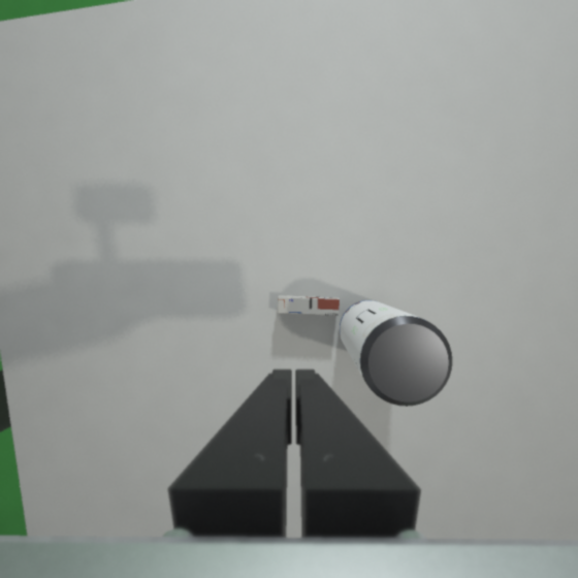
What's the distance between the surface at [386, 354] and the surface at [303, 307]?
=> around 12.3 cm
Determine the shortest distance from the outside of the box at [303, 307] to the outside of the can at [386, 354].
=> around 0.5 cm
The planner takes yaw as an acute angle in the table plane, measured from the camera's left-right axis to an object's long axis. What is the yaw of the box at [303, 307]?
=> around 2°
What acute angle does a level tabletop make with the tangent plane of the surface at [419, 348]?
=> around 0°
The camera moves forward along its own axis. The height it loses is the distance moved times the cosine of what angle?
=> around 3°
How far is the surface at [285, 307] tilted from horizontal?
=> around 1°
